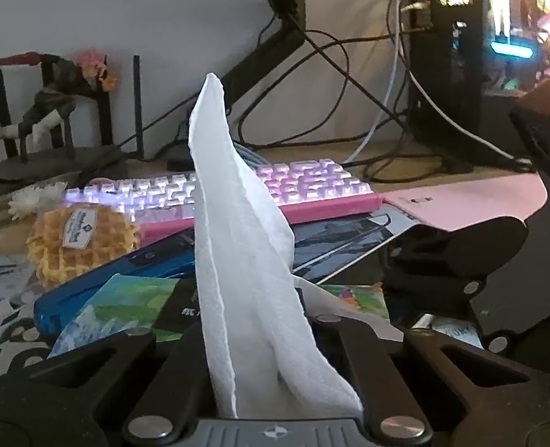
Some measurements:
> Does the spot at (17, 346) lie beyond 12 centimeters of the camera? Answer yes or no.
yes
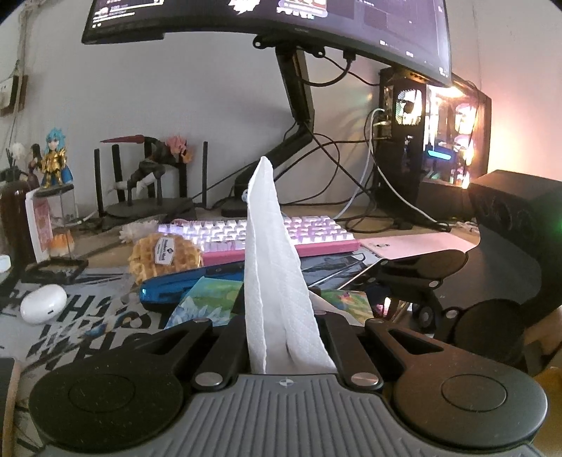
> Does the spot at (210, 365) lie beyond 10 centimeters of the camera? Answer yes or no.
no
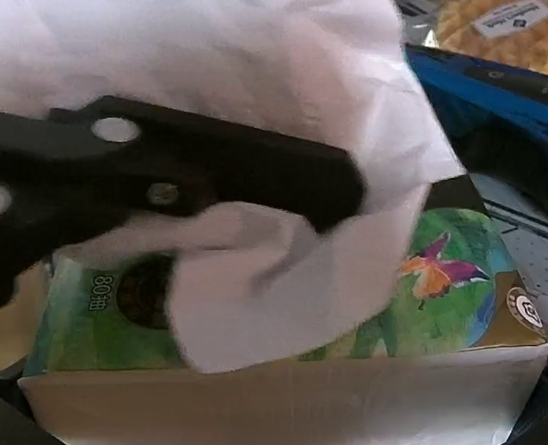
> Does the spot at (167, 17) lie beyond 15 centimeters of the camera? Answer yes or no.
no
